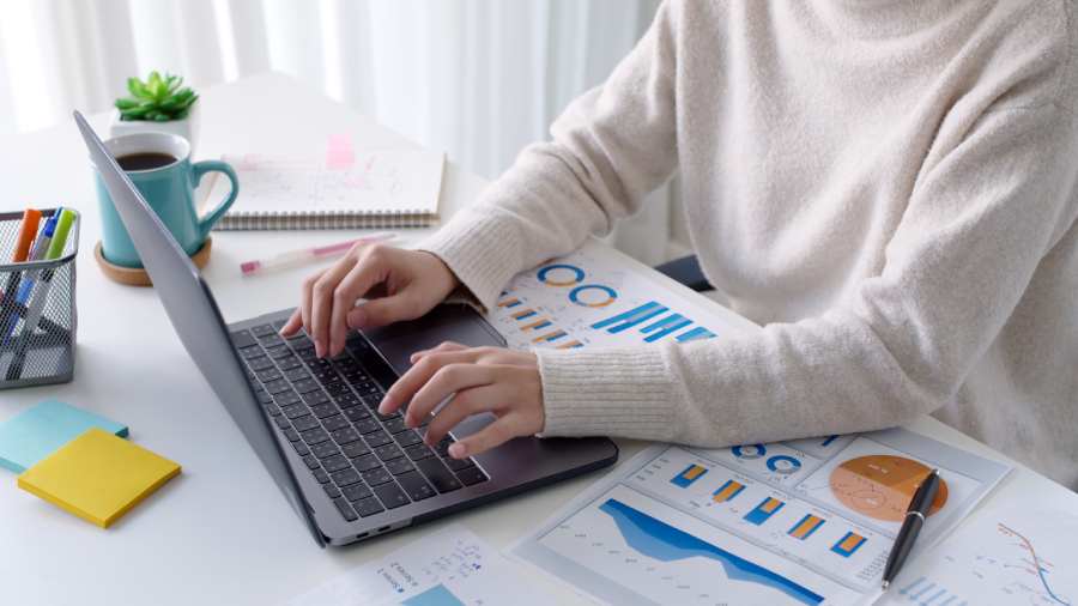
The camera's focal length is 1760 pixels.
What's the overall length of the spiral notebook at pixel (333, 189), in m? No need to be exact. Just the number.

0.2

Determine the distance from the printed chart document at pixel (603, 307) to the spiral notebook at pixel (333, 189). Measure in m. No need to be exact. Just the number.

0.3

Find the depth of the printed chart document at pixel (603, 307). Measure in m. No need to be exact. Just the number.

1.3

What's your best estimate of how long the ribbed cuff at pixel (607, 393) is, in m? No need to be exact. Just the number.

0.1

